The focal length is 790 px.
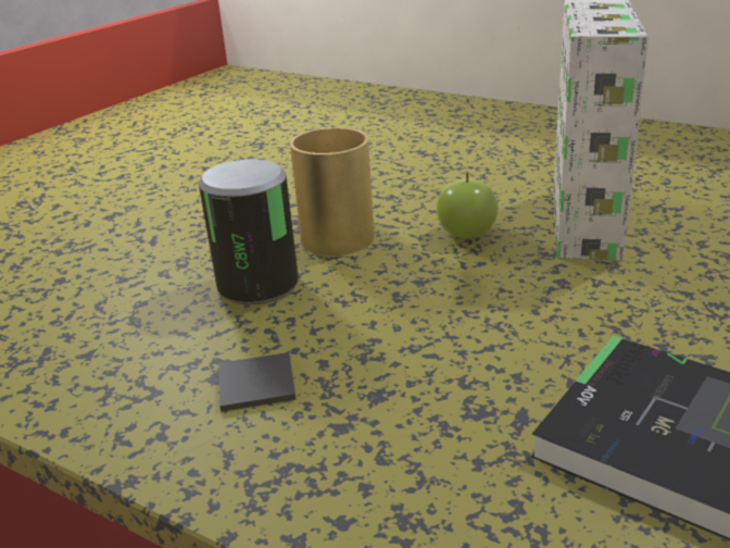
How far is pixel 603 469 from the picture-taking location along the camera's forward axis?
0.477m

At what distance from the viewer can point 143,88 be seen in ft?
4.277

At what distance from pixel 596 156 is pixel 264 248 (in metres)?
0.300

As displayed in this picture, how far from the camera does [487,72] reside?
117.6 centimetres

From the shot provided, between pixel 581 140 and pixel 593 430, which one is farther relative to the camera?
pixel 581 140

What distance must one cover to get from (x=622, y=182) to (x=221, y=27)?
0.941m

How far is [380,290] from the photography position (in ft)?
2.328

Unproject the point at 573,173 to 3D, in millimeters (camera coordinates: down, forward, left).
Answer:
(-90, 698, -186)

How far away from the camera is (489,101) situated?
1178 millimetres

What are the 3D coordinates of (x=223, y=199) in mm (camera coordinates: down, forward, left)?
(-61, 651, 115)

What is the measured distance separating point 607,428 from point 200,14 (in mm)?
1115

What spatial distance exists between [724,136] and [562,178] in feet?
1.382

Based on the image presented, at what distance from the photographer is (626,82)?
0.651 m

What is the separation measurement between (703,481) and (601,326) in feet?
0.653

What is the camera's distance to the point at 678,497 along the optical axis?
451 mm

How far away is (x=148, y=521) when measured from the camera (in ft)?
1.638

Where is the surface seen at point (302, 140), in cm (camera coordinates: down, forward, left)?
(-13.0, 77.8, 6.1)

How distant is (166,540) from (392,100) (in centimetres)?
84.6

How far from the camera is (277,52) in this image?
4.521 ft
